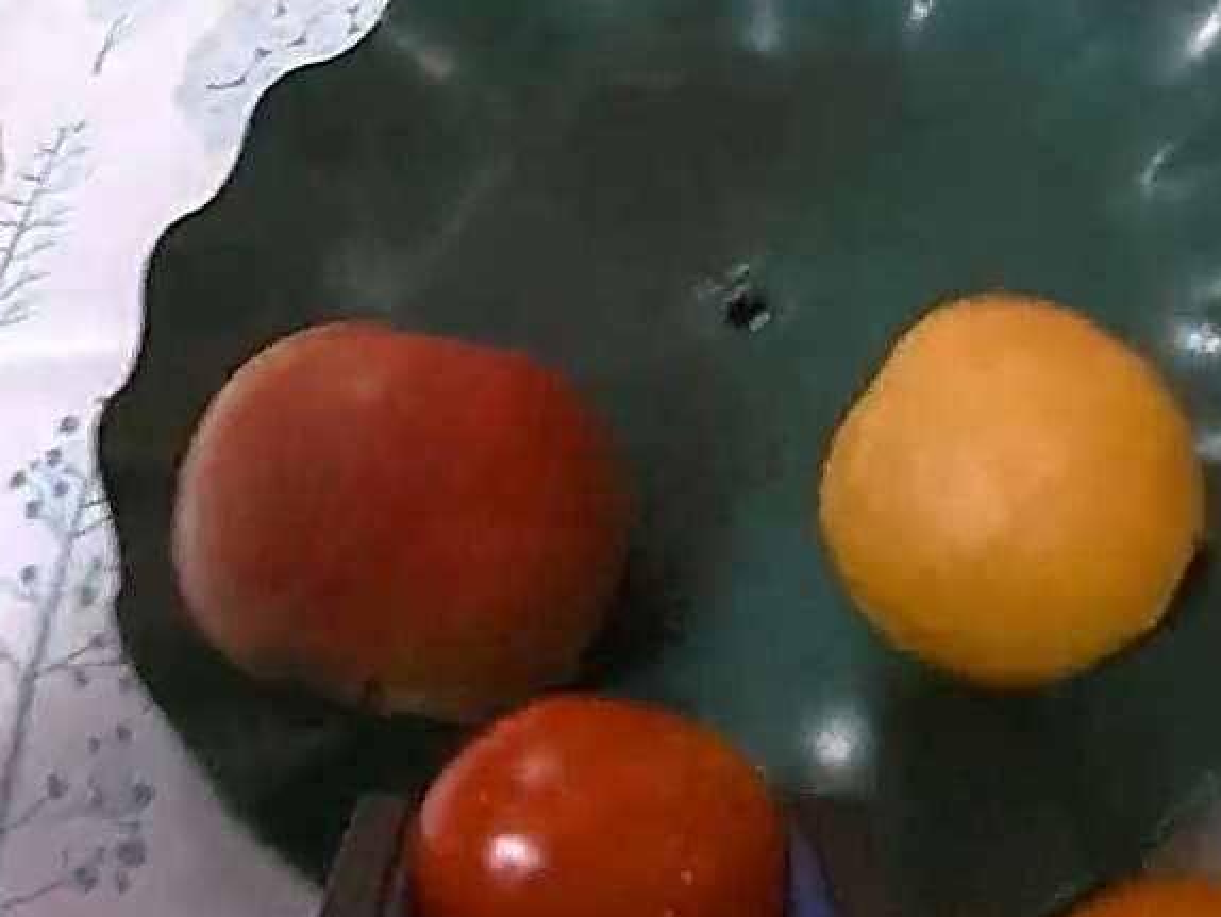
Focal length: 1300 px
1. To get the red tomato at pixel (598,862) sharp after focusing on the apple, would the focus have to move farther out?
No
2. Making a collage where they overlap and the real depth order is kept, which of the red tomato at pixel (598,862) or the yellow orange at pixel (1013,490) goes behind?
The yellow orange
3. If the picture were mirrored vertically, on which side of the yellow orange at pixel (1013,490) would the red tomato at pixel (598,862) show up, right or left?
Left
4. In a swap of the yellow orange at pixel (1013,490) and the apple, is the yellow orange at pixel (1013,490)'s trip across the image toward the left or right?
Left
5. Which border of the image, left or right, is nearer to the apple?
Left
